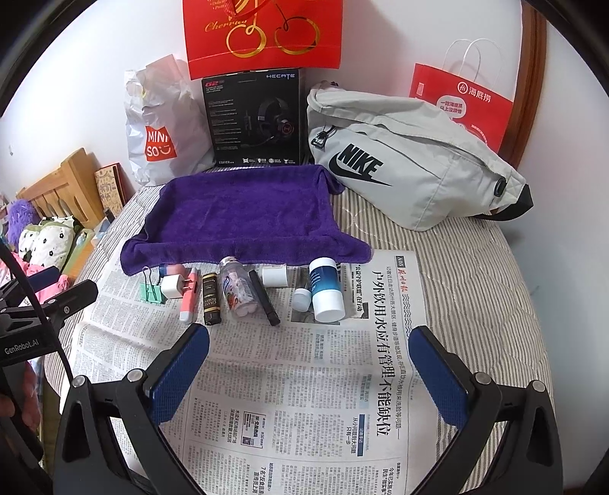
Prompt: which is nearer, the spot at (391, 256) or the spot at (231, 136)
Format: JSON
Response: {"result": "spot at (391, 256)"}

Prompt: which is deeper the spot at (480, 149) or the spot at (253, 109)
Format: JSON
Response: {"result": "spot at (253, 109)"}

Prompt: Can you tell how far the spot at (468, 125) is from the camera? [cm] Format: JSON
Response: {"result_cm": 35.2}

